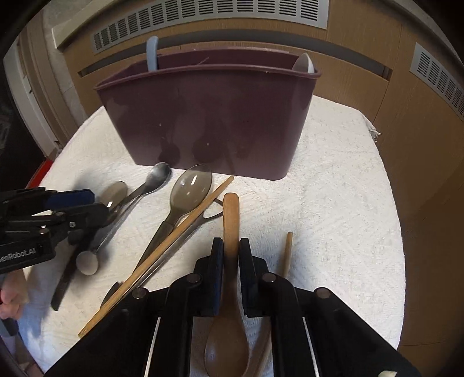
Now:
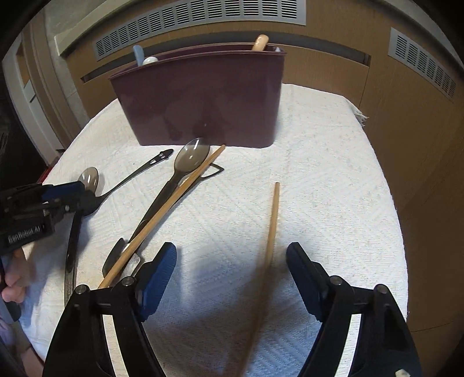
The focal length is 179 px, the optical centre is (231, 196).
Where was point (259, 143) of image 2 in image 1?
[271, 175]
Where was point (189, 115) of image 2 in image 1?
[190, 140]
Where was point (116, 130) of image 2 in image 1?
[109, 139]
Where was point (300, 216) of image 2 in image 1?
[311, 272]
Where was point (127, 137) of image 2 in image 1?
[121, 151]
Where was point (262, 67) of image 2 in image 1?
[289, 92]
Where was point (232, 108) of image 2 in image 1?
[244, 137]
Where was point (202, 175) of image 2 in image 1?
[205, 215]
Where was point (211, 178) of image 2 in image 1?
[215, 220]
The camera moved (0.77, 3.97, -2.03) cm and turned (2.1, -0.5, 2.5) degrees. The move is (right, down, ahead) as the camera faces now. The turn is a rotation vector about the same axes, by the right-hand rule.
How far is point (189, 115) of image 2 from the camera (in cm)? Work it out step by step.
Same point in image 1: (190, 140)
Lens distortion: too large to triangulate
Depth by eye ≈ 15.3 cm
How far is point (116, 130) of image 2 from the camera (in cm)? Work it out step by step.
Same point in image 1: (109, 139)
Lens distortion: too large to triangulate
Depth by eye ≈ 23.6 cm
